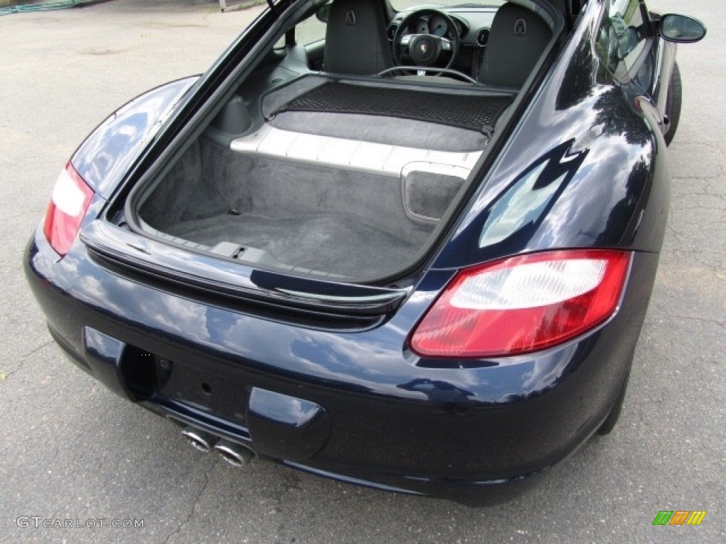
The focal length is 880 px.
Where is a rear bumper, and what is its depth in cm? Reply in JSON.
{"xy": [338, 383], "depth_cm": 210.8}
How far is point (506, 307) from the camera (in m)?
2.11
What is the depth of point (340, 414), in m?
2.14
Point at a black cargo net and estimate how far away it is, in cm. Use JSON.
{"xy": [401, 104], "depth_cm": 319.0}
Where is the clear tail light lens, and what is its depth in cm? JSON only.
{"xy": [523, 304], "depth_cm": 210.8}
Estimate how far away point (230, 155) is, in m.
3.13
